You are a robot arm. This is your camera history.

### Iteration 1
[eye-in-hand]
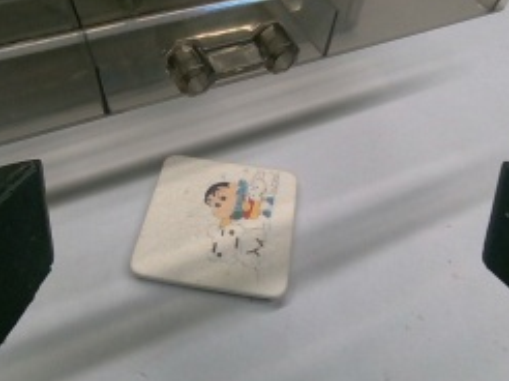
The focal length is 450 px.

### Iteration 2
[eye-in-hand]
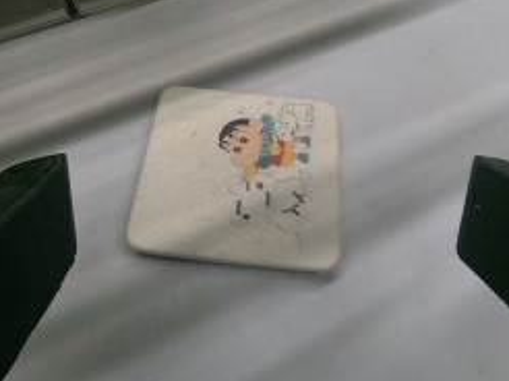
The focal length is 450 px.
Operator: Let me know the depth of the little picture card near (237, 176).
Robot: 13.4 cm
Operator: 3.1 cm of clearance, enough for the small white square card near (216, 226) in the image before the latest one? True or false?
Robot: false
